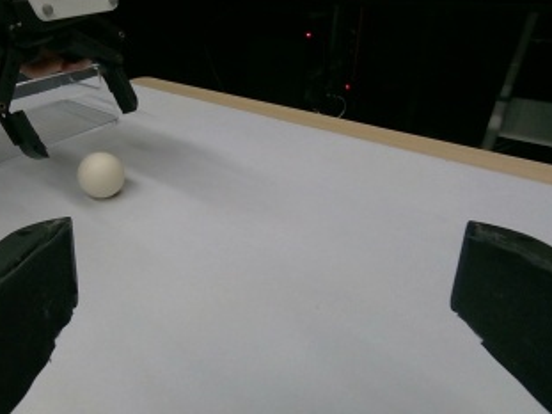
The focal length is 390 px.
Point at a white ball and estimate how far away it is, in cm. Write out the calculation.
Pixel: (102, 169)
Opposite edges: (78, 175), (123, 175)
Size in the image = 123 - 78 = 45 px
Actual size ~ 3.7 cm
Distance = focal length * actual size / size in the image = 390 * 3.7 / 45 = 32.1 cm
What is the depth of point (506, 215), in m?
0.29
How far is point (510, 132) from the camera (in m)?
1.43
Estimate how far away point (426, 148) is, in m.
0.42
